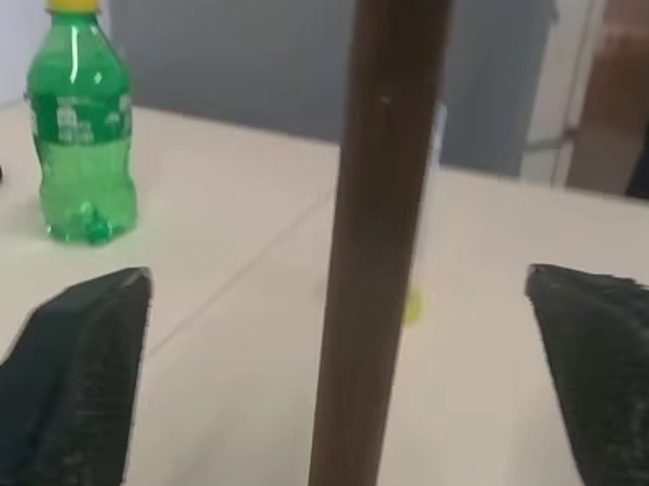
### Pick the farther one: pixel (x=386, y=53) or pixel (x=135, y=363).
Pixel (x=135, y=363).

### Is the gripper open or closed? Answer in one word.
Open

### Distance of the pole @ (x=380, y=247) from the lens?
82 mm.

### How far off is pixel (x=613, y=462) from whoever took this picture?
80 mm.

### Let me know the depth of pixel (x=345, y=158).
79 mm.

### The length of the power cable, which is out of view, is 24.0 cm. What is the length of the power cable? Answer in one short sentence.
The power cable is 24.0 cm long.

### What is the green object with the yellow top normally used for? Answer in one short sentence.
It is normally used for holding a drink.

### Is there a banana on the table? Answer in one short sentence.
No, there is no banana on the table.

